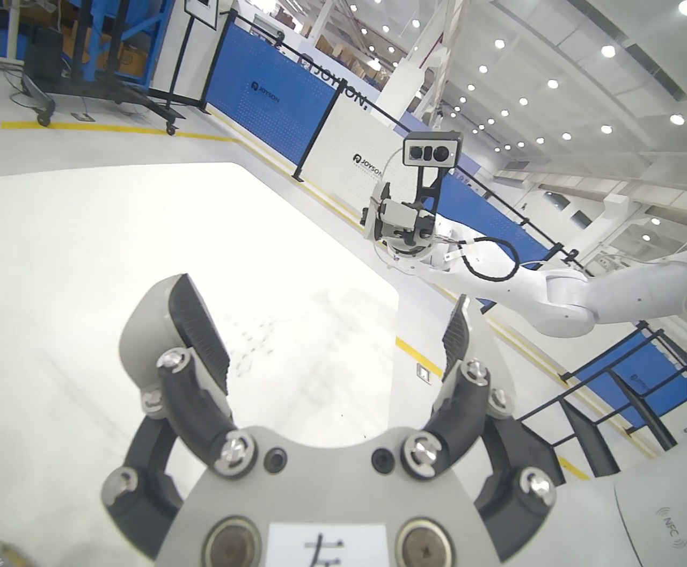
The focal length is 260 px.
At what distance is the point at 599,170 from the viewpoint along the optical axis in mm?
4913

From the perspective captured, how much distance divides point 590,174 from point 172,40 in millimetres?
7591

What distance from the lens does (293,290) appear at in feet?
1.498

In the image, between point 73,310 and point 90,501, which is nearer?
point 90,501

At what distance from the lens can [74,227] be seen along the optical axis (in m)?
0.286

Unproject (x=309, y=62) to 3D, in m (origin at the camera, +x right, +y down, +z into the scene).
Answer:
(-0.275, -2.440, 2.715)

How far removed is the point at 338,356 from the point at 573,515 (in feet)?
1.117

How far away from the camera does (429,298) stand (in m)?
3.097

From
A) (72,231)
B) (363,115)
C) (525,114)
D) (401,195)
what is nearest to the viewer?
(72,231)

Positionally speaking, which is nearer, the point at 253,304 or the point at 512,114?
the point at 253,304

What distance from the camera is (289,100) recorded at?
2.942 metres

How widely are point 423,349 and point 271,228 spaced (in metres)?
1.933

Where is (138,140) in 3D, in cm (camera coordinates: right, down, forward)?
(-147.3, -108.1, 183.5)

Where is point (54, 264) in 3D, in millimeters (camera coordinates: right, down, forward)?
(-290, -20, 246)

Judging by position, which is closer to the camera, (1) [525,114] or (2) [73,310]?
(2) [73,310]

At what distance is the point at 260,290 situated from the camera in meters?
0.406

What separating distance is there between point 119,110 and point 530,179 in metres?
7.516

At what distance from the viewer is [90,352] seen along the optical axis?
217 mm

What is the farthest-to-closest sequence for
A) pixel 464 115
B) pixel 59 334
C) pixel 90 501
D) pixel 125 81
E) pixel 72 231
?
pixel 464 115, pixel 125 81, pixel 72 231, pixel 59 334, pixel 90 501

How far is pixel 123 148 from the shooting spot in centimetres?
165.9

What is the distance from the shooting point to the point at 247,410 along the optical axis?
0.872ft

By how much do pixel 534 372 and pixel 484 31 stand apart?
18.477ft

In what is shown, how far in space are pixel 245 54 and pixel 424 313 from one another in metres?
3.529
